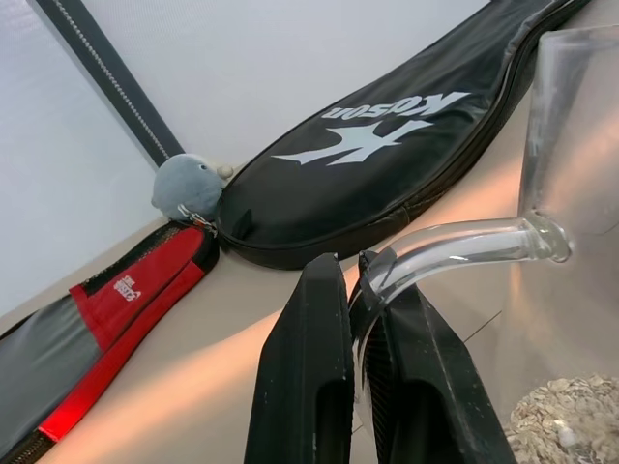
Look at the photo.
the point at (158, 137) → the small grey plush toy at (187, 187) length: 32.1cm
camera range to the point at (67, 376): 26.1cm
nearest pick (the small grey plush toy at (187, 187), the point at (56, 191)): The small grey plush toy at (187, 187)
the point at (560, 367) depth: 14.2cm
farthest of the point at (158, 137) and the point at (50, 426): The point at (158, 137)
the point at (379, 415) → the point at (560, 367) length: 10.9cm
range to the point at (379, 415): 7.0cm
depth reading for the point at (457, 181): 27.1cm
